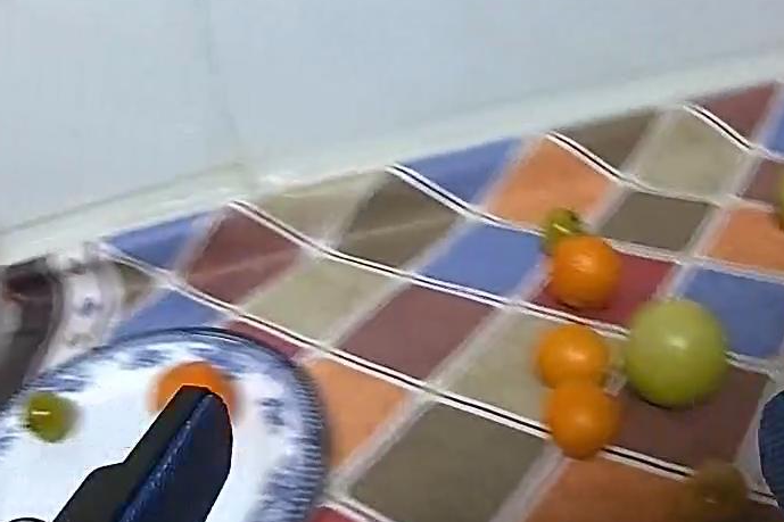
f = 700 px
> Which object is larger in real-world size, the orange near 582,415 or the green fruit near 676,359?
green fruit
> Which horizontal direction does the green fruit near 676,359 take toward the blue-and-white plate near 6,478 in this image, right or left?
left
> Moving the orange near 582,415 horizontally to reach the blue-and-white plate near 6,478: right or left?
left
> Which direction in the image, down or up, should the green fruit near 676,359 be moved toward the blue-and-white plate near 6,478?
down
